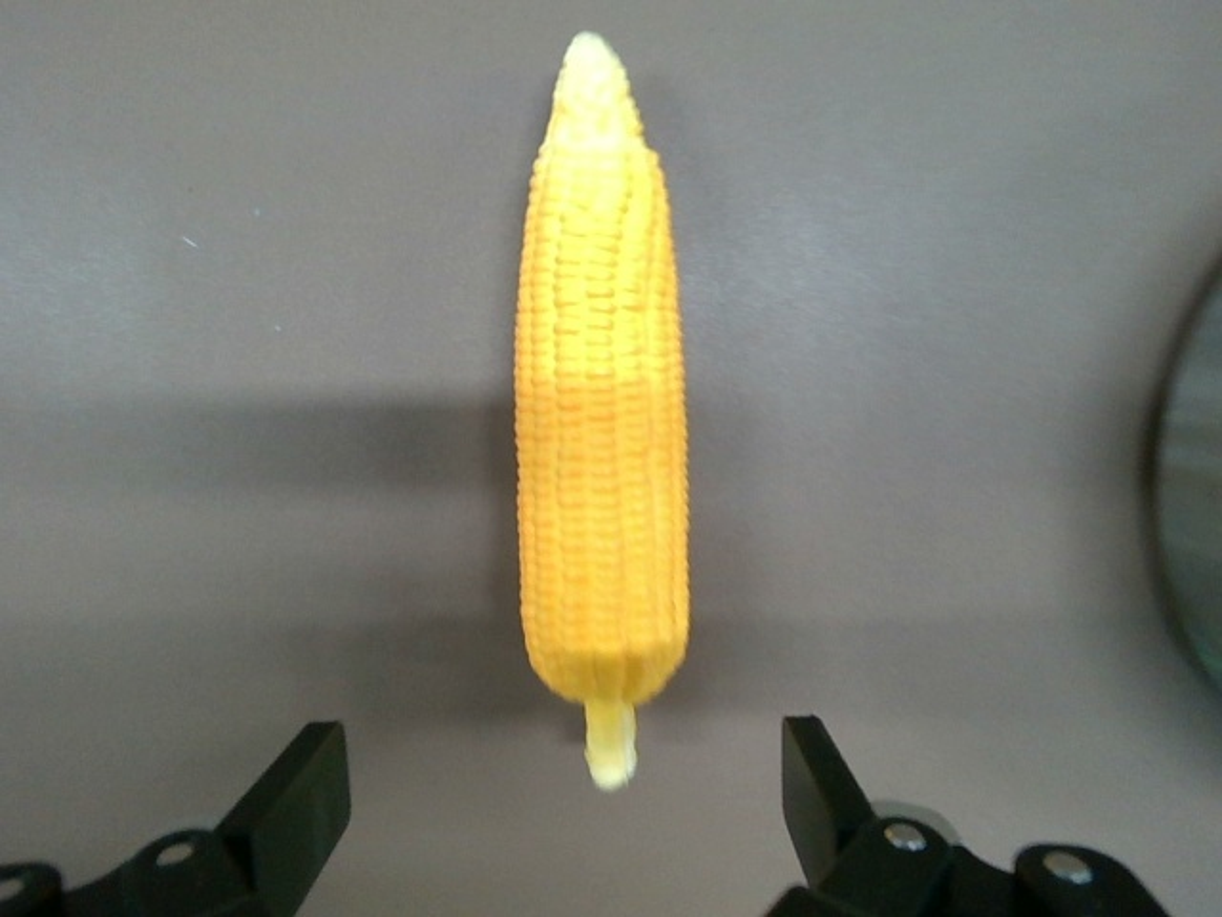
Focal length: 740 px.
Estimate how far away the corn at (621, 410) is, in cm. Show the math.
True size ~ 4.4 cm
Endpoints: (516, 412), (684, 410)
Size in the image = sqrt((684 - 516)**2 + (412 - 410)**2) = 168 px
Depth = focal length * true size / size in the image = 740 * 4.4 / 168 = 19.4 cm
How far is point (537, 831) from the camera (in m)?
0.246
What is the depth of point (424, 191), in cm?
21.9
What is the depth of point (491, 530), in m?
0.232
